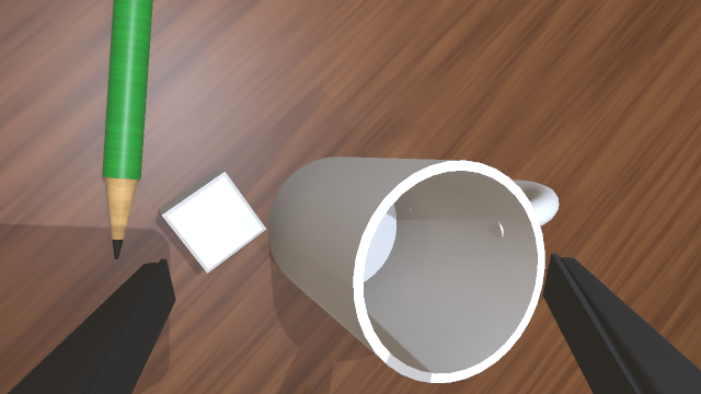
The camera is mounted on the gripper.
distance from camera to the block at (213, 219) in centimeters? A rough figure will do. 19 centimeters.
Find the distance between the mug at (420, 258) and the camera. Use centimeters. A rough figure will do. 23 centimeters.
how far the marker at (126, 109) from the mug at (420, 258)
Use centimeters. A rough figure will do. 14 centimeters.
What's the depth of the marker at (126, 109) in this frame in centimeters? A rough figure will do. 19 centimeters.
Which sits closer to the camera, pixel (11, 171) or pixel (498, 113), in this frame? Pixel (11, 171).
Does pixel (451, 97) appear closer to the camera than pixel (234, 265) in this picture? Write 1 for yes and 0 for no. 0
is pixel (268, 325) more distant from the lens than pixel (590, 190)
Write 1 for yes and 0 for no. 0
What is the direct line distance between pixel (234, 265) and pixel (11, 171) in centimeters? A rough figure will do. 9 centimeters.
